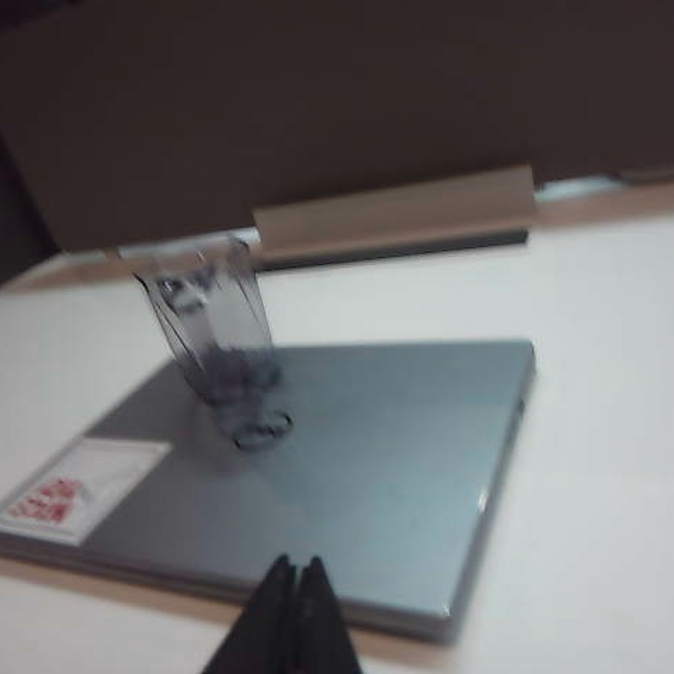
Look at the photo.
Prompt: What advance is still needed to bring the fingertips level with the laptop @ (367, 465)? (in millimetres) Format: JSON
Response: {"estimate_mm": 212}

